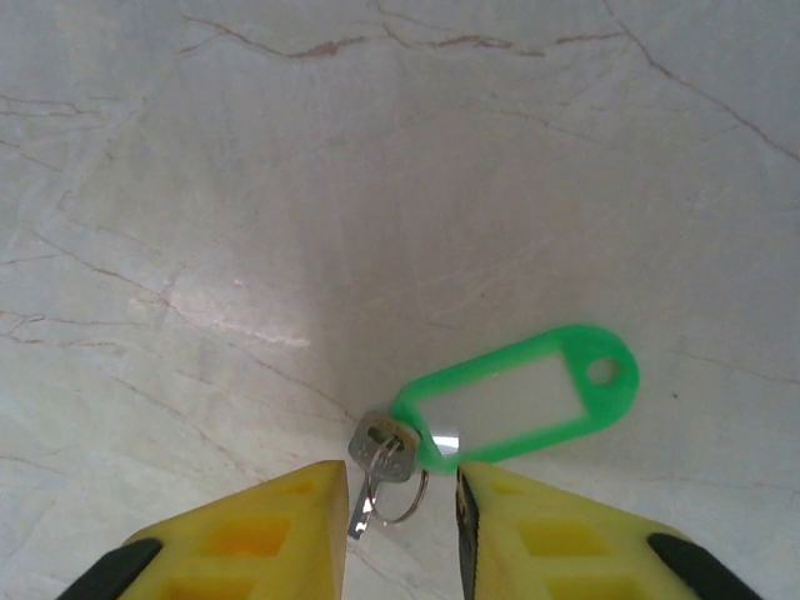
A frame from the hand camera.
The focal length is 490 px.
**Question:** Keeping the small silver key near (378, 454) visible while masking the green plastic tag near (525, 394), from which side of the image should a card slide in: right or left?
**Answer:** Right.

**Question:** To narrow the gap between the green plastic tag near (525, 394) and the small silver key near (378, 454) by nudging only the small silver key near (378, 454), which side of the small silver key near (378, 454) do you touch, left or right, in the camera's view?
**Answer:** Left.

